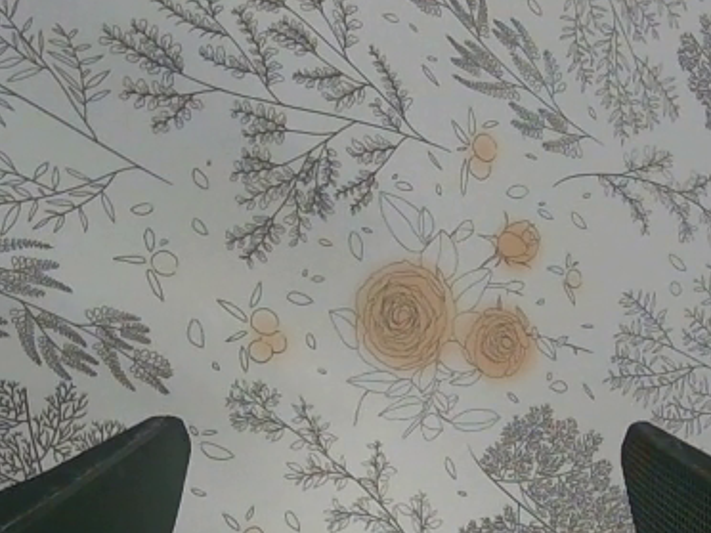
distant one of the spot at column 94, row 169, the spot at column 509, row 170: The spot at column 509, row 170.
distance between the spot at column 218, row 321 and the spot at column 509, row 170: 125 millimetres.
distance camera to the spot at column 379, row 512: 260 millimetres.
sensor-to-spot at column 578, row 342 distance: 297 millimetres.
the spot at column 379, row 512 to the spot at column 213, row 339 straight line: 86 millimetres.
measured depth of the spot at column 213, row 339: 244 millimetres.
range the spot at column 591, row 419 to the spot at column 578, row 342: 32 millimetres.
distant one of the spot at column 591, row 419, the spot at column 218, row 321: The spot at column 591, row 419.
